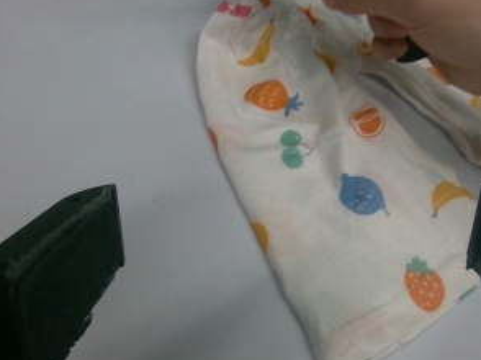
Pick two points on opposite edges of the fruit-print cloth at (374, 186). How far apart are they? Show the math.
True span ≈ 26.1 cm
Edge pixels: (220, 4), (466, 294)
Span in the image = √((466 − 220)² + (294 − 4)²) = 380 px
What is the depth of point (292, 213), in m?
0.195
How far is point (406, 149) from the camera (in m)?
0.250
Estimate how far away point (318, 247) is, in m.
0.187
